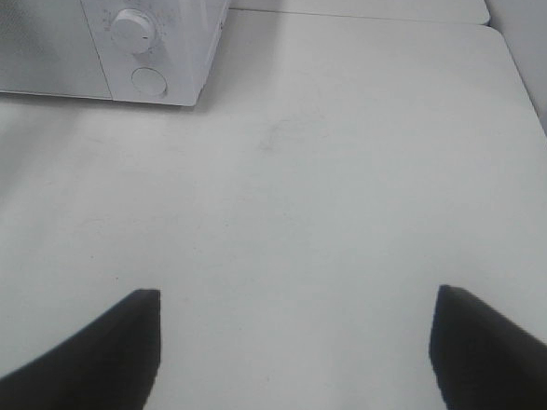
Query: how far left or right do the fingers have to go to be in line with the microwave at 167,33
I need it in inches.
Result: left by 4.6
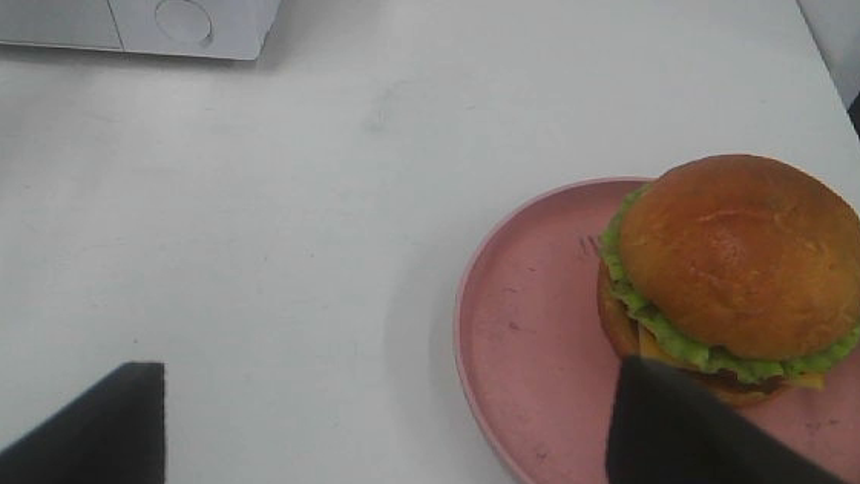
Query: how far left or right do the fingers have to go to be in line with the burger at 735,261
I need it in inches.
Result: right by 5.4
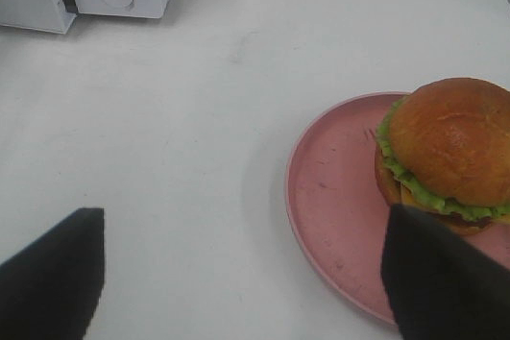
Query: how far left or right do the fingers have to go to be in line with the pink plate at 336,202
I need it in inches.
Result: right by 3.1
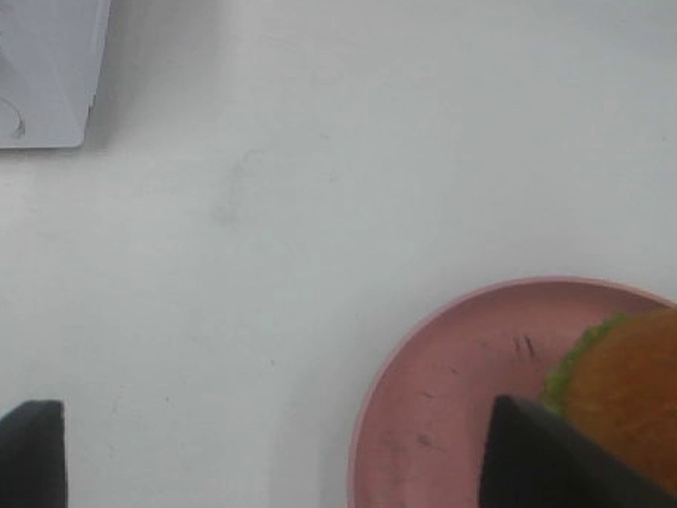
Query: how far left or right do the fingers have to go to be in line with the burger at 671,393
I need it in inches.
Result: right by 5.6
